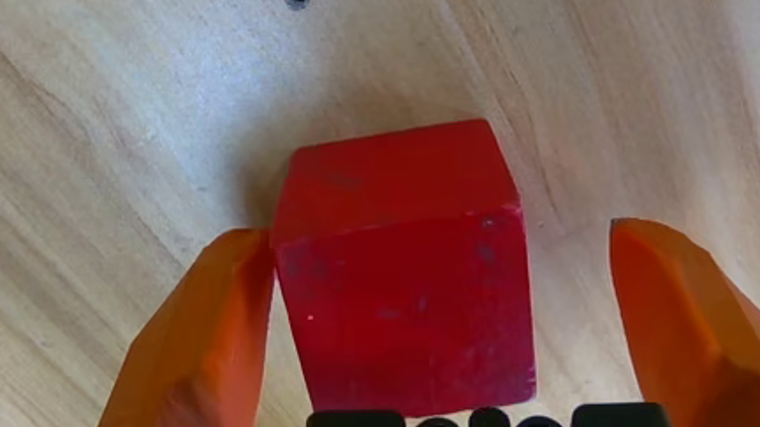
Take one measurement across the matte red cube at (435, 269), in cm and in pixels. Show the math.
Real size ≈ 3.8 cm
Opposite edges: (282, 293), (527, 256)
Size in pixels = sqrt((527 - 282)^2 + (293 - 256)^2) = 248 px
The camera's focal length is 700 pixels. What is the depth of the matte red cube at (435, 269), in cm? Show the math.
Depth = focal length * real size / size in pixels = 700 * 3.8 / 248 = 10.7 cm
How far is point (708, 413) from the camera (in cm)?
10.4
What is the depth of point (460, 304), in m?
0.110
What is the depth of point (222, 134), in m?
0.140
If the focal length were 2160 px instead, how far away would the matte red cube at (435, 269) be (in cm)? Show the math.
Depth = focal length * real size / size in pixels = 2160 * 3.8 / 248 = 33.1 cm
